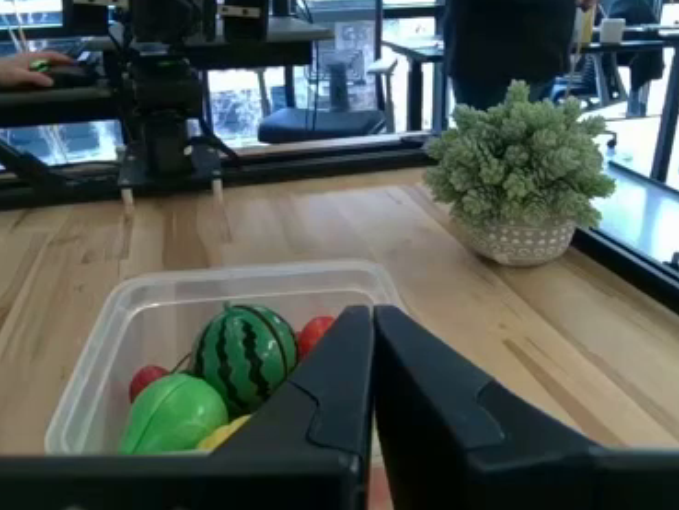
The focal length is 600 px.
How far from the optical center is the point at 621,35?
2870 millimetres

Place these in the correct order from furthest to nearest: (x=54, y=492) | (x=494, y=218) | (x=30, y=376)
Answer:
(x=494, y=218) > (x=30, y=376) > (x=54, y=492)

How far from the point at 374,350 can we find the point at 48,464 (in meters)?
0.057

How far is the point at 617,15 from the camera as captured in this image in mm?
3150

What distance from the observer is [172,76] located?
0.667m

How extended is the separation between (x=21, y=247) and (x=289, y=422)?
0.611m

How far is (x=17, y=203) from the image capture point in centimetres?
69.2

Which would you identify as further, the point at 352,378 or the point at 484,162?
the point at 484,162

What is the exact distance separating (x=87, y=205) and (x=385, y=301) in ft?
1.564

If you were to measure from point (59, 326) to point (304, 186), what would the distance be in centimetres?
36.3

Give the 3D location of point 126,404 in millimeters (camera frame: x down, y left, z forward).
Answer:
(83, 120, 334)

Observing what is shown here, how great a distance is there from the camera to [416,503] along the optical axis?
0.078 m

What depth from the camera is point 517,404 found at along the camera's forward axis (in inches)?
2.80

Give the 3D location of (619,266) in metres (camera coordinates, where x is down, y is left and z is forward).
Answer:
(0.009, -0.233, 0.508)

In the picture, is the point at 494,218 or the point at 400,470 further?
the point at 494,218

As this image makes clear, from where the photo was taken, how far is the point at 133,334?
0.356 meters

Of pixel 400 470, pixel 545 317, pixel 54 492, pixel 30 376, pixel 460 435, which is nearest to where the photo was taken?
pixel 54 492

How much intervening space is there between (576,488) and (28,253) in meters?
0.622

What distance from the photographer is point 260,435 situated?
62 mm

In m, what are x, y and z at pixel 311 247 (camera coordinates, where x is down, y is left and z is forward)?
(-0.008, 0.027, 0.574)

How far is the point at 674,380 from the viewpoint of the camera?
379 millimetres

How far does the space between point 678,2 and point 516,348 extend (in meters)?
3.660
